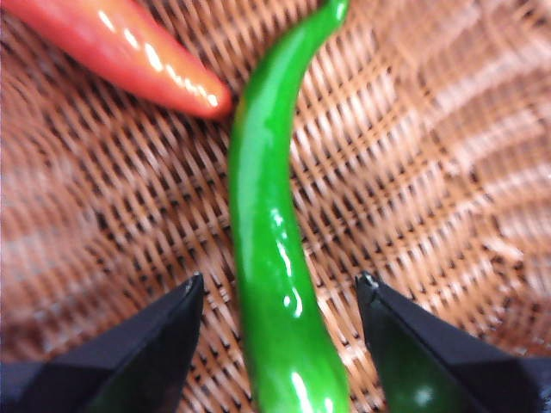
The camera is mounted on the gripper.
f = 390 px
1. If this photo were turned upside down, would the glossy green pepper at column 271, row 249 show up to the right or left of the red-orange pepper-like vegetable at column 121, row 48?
Left
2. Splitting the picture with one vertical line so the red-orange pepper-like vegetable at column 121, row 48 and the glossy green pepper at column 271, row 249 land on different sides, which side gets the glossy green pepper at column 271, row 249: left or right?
Right
